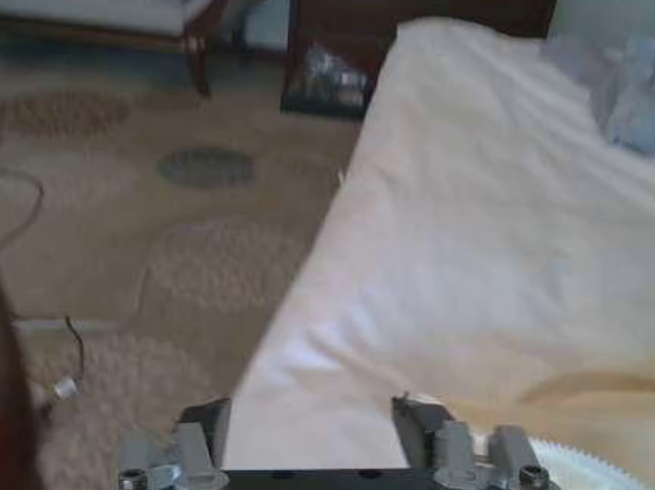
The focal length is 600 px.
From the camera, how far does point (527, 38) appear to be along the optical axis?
2.74 meters

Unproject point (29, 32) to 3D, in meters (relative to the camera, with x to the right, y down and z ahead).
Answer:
(-1.400, -1.002, 2.778)

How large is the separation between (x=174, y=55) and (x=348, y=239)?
10.166 ft

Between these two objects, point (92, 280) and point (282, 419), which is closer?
point (282, 419)

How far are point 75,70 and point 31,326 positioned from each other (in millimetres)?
2063

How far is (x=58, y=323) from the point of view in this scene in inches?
52.98

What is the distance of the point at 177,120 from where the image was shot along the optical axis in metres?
2.52

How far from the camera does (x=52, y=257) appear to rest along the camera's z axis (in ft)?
5.15

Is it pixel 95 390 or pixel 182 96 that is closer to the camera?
pixel 95 390

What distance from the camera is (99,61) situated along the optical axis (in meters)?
3.15

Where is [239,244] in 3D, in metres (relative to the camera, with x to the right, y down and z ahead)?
(-0.253, -0.001, 1.732)

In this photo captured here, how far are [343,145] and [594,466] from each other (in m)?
2.24

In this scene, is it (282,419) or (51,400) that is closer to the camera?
(282,419)

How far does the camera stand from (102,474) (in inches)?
39.82

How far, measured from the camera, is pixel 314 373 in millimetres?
407

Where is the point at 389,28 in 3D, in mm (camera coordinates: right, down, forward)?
(276, -978, 2797)

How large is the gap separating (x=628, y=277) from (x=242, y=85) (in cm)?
269.3

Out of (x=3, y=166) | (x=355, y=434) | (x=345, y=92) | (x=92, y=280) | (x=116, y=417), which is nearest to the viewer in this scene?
(x=355, y=434)

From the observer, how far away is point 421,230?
0.57 m

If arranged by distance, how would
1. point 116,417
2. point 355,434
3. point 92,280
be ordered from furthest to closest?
point 92,280
point 116,417
point 355,434

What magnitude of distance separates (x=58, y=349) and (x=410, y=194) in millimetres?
970

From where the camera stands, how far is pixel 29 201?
5.951 feet

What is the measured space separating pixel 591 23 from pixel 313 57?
1.40 meters
